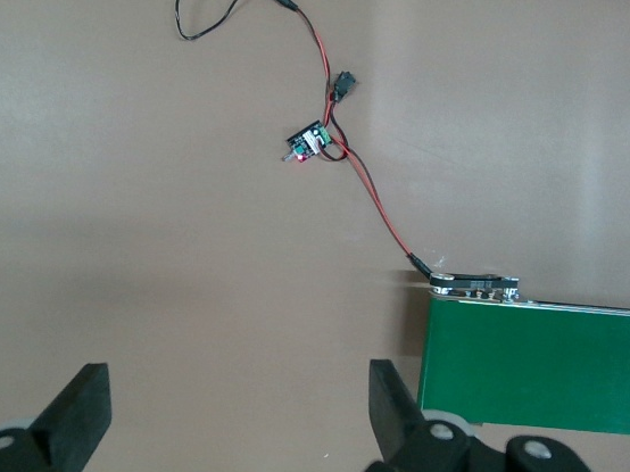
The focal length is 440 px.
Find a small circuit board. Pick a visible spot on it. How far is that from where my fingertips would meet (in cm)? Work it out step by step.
Where the fingertips would meet: pixel (242, 371), depth ≈ 16.4 cm
Small circuit board: pixel (309, 140), depth ≈ 56.5 cm
Forward = object depth - fingertip depth = 56.5 - 16.4 = 40.1 cm
Right of the fingertips ≈ 6.1 cm
Down from the fingertips ≈ -14.5 cm
Distance = sqrt(forward^2 + right^2 + down^2) = sqrt(40.1^2 + 6.1^2 + (-14.5)^2) = 43.1 cm
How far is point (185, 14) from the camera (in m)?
0.561
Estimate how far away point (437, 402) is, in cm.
53.5
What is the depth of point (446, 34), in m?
0.570
